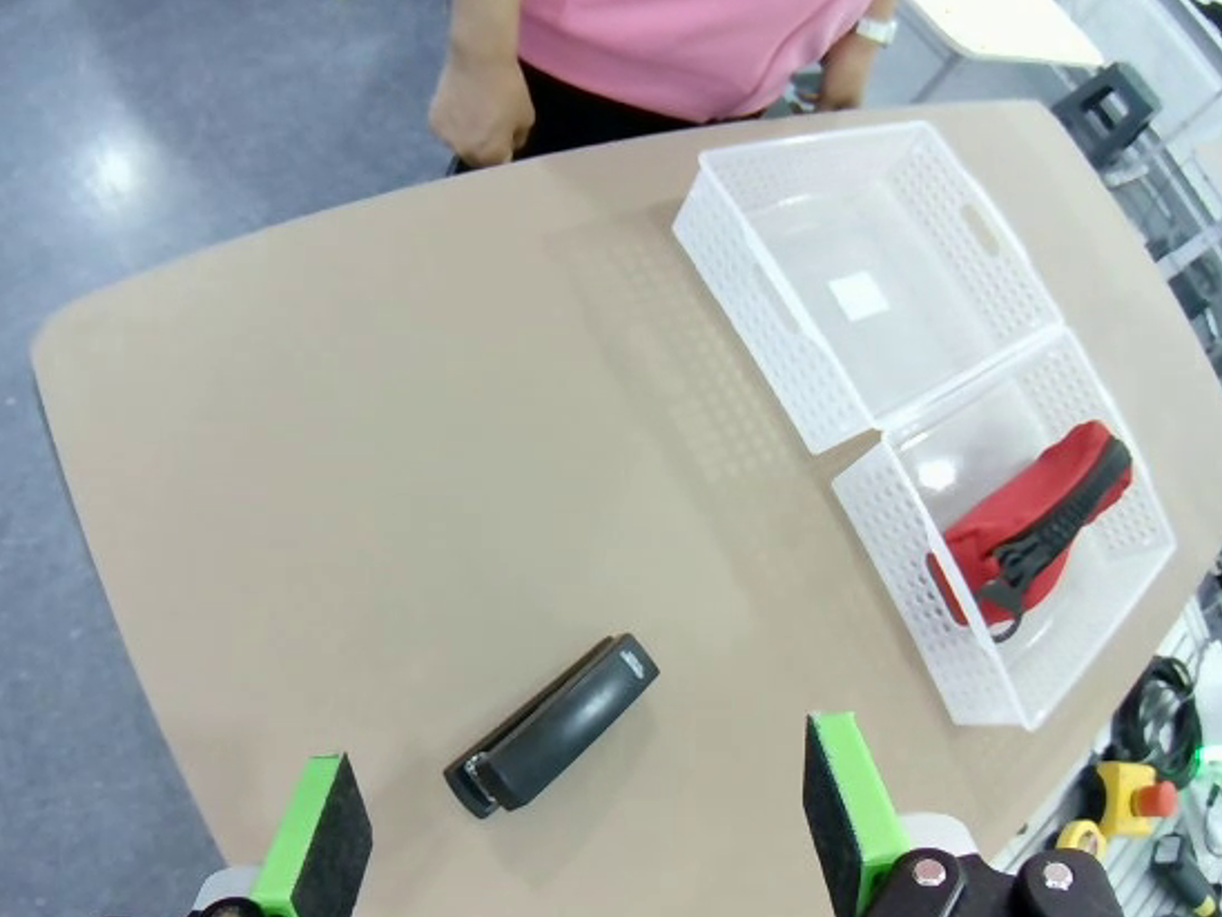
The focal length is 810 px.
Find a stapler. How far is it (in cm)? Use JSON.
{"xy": [554, 724], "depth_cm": 37.9}
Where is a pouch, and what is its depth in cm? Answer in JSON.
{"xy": [1024, 534], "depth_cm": 45.1}
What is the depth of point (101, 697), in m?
1.149
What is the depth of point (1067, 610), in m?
0.552
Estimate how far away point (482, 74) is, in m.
0.610
